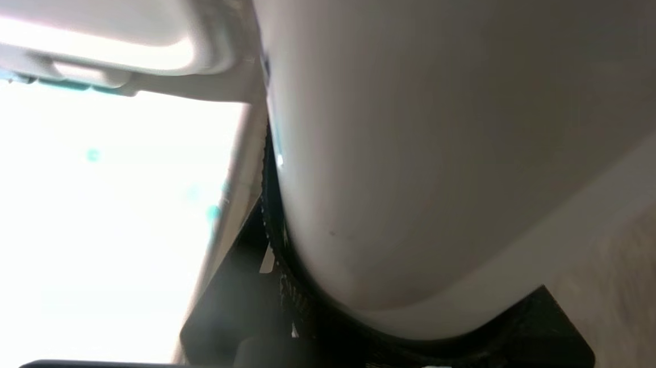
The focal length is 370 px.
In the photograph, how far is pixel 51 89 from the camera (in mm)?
156

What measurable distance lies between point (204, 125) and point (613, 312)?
0.711 metres

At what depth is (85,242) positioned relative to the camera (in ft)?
0.523

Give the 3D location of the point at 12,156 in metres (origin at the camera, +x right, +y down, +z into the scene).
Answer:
(-0.135, -0.012, 0.155)

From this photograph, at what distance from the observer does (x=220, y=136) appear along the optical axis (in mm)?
166

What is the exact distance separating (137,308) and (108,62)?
0.106 metres

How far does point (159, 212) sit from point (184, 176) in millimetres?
20

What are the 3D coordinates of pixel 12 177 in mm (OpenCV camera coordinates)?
(-135, -3, 156)

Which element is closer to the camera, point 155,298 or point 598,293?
point 155,298

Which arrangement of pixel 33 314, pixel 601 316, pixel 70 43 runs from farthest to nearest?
pixel 601 316
pixel 33 314
pixel 70 43

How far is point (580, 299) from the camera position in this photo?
22.46 inches

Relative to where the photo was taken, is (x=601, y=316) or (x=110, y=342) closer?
(x=110, y=342)

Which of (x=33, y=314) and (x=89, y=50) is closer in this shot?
(x=89, y=50)

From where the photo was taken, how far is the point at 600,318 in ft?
1.883

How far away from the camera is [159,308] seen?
0.536 ft

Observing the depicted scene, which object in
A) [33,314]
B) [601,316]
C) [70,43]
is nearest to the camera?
[70,43]

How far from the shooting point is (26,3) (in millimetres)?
96

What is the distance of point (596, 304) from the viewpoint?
57.6cm

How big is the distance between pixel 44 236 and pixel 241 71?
113mm

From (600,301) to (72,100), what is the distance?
73.5cm

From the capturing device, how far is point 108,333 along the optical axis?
161 mm

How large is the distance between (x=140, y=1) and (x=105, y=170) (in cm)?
9.5

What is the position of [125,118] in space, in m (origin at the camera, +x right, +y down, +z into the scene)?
(-0.089, -0.029, 0.160)
